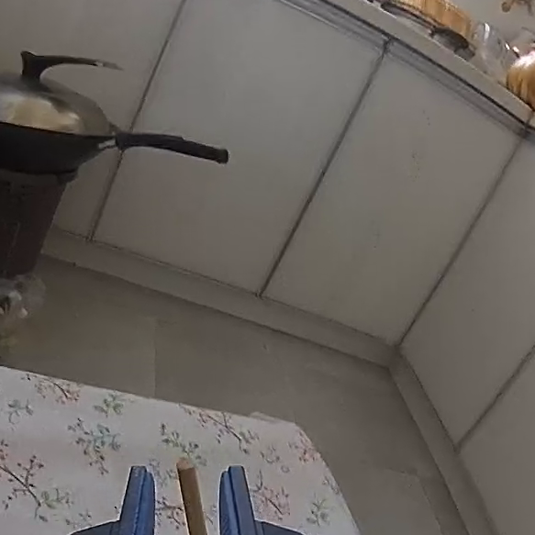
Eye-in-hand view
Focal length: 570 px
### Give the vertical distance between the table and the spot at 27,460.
It's 0.0 centimeters up.

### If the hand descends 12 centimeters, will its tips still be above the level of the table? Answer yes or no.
Yes

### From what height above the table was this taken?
It's 34.3 centimeters up.

